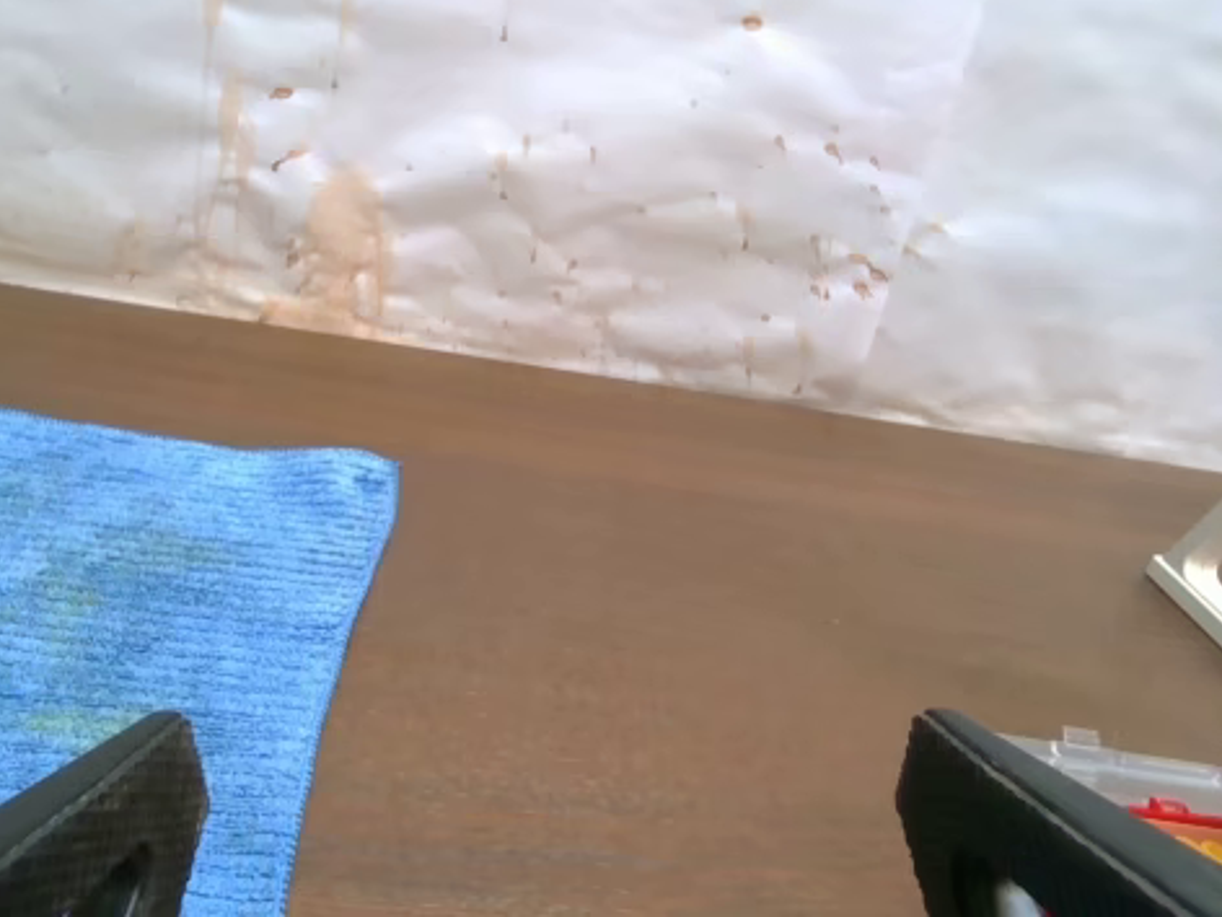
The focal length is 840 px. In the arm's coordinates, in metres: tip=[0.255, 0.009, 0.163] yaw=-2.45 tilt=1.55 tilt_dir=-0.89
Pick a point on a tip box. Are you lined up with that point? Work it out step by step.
Tip box: at (1220, 827)
Going straight down, the gripper lands: below the image
Gap right in the image ~ 0.229 m
Gap up in the image ~ 0.117 m
Image right, in the arm's axes = (cos(yaw), sin(yaw)) = (cos(-2.45), sin(-2.45)) = (-0.770, -0.638)
Image up, in the arm's axes = (-sin(yaw), cos(yaw)) = (0.638, -0.770)
Move = gap right * image right + gap up * image up = 0.229 * (-0.770, -0.638) + 0.117 * (0.638, -0.770) = (-0.102, -0.236) m
Goal = tip + move = (0.255, 0.009) + (-0.102, -0.236) = (0.153, -0.227) m
Length of the move = sqrt((-0.102)**2 + (-0.236)**2) = 0.257 m
Lined up (within 0.02 m)? 0.257 >= 0.02, so no
